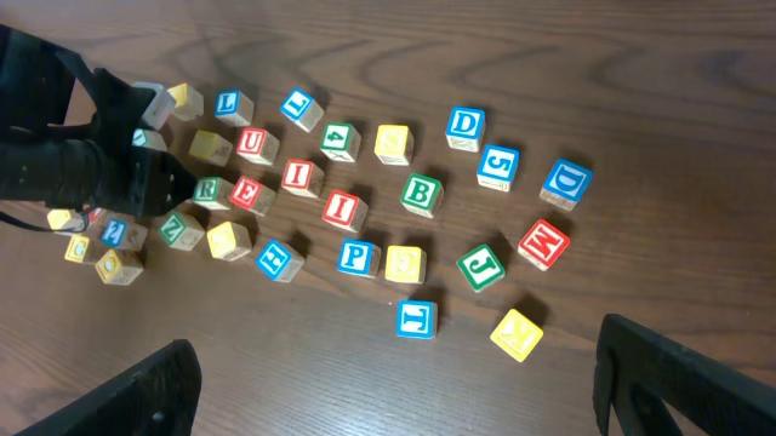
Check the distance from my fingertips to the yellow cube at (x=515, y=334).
About 24.5 centimetres.

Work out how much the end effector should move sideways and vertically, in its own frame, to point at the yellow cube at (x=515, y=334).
Right by 10.2 centimetres and down by 14.2 centimetres.

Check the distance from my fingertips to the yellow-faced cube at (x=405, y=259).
About 25.3 centimetres.

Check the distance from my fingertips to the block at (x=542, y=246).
About 25.8 centimetres.

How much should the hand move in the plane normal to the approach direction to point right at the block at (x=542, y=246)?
Right by 12.7 centimetres and down by 8.3 centimetres.

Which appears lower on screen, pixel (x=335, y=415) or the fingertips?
Pixel (x=335, y=415).

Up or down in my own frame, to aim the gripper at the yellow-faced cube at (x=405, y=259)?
Down.

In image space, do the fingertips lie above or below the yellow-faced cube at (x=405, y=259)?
Below.

